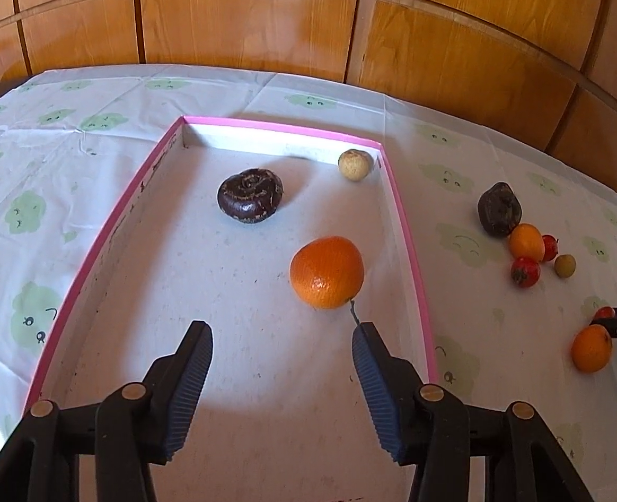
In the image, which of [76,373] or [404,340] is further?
[404,340]

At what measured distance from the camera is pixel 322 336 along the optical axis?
7.03 inches

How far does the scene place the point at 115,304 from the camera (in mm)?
165

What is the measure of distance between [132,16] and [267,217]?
19.90 inches

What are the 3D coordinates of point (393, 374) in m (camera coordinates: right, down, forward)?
(0.025, 0.036, 0.087)

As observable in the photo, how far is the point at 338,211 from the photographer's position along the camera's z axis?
0.25 meters

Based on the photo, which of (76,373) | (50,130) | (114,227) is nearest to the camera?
(76,373)

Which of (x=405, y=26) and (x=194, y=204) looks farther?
(x=405, y=26)

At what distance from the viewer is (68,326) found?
0.425 feet

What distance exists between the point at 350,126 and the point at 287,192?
0.498 ft

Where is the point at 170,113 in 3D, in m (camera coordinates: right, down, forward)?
(-0.155, -0.156, 0.322)

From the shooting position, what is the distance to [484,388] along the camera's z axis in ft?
0.56

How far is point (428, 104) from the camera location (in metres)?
0.46

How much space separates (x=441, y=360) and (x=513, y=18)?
1.576 ft

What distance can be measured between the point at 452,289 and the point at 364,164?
0.406ft

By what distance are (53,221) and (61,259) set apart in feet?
0.15

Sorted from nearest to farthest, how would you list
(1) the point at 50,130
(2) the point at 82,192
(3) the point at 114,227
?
(3) the point at 114,227 < (2) the point at 82,192 < (1) the point at 50,130

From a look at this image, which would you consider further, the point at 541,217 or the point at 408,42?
the point at 408,42

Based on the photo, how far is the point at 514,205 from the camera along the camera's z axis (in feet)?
0.85

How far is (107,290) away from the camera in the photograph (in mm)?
169

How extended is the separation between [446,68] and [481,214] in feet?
0.94

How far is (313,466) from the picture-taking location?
5.16 inches

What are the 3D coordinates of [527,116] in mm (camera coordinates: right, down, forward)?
(374, -219, 423)
